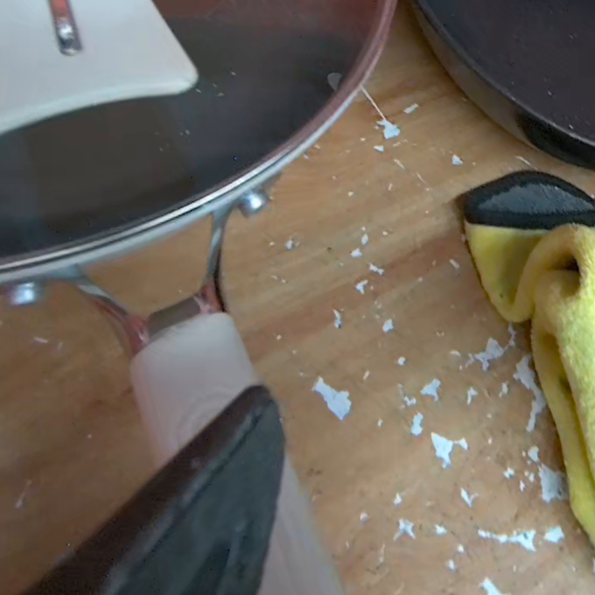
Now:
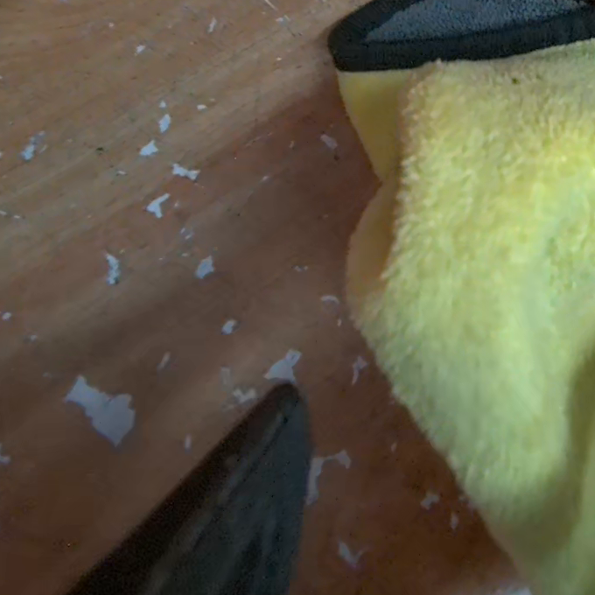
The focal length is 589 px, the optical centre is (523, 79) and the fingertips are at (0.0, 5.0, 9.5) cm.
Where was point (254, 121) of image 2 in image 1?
[413, 245]
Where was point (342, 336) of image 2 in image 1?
[462, 375]
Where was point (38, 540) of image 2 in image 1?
[299, 466]
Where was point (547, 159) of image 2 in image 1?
out of view
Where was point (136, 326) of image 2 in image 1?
[350, 353]
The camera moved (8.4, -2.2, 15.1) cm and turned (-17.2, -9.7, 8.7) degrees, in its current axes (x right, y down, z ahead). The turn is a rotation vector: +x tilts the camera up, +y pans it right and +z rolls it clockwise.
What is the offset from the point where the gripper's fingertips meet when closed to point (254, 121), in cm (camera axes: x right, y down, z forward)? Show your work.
In image 1: (413, 245)
Lens distortion: small
With the camera's turn undone = (413, 245) rotated by (17.2, 9.7, -8.7) degrees = (528, 70)
Parallax in x = 528 - 254 = 274 px
Pixels from centre = 528 - 523 = 5 px
Depth = (focal length * move right - pixels from centre * move ahead) / parallax = (589 * 8.4 - 5 * 15.1) / 274 = (4947.6 - 75.5) / 274 = 4872.1 / 274 = 17.8 cm
Right of the camera = (x - centre x) * depth / focal length = (254 - 523) * 17.8 / 589 = -8.1 cm
Down from the camera = (y - centre y) * depth / focal length = (121 - 79) * 17.8 / 589 = 1.3 cm
Offset = (right, down, depth) - fingertips = (-8.1, 1.3, 17.8) - (0.0, 5.0, 9.5) = (-8.1, -3.7, 8.3) cm
If I closed now, would that point be between the fingertips? no
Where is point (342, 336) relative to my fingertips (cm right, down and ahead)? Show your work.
In image 1: (462, 375)
Lens distortion: small
With the camera's turn undone = (462, 375) rotated by (17.2, 9.7, -8.7) degrees = (592, 176)
Parallax in x = 592 - 342 = 250 px
Pixels from centre = 592 - 523 = 69 px
Depth = (focal length * move right - pixels from centre * move ahead) / parallax = (589 * 8.4 - 69 * 15.1) / 250 = (4947.6 - 1041.9) / 250 = 3905.7 / 250 = 15.6 cm
Right of the camera: about -4.8 cm
Down from the camera: about 6.4 cm
Offset = (right, down, depth) - fingertips = (-4.8, 6.4, 15.6) - (0.0, 5.0, 9.5) = (-4.8, 1.4, 6.1) cm
If I closed now, would that point be between the fingertips? no
